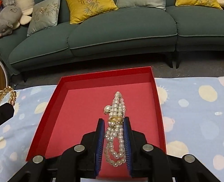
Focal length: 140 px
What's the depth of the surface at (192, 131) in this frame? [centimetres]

22.3 cm

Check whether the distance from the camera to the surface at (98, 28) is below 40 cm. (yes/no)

no

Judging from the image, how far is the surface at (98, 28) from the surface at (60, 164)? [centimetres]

86.3 cm

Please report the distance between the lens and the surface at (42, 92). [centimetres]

41.0 cm

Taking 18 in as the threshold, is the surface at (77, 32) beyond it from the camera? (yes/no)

yes

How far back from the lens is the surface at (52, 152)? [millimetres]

253 mm

